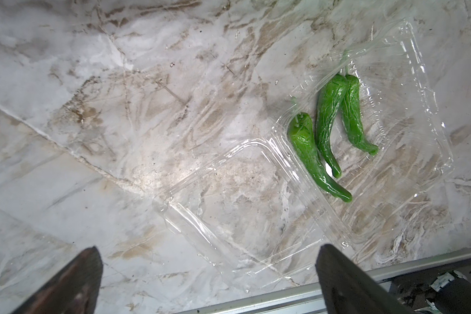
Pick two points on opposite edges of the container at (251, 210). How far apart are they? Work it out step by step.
Actual size ≈ 32.1 cm
Opposite edges: (214, 265), (427, 82)
Apparent size = √((427 − 214)² + (265 − 82)²) = 281 px
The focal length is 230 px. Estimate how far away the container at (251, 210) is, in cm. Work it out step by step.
Depth = focal length × actual size ÷ apparent size = 230 × 32.1 ÷ 281 = 26.3 cm
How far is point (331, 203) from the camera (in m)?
0.285
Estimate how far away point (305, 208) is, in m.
0.278
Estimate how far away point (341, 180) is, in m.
0.278
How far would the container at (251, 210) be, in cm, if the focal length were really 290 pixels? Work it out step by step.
Depth = focal length × actual size ÷ apparent size = 290 × 32.1 ÷ 281 = 33.1 cm
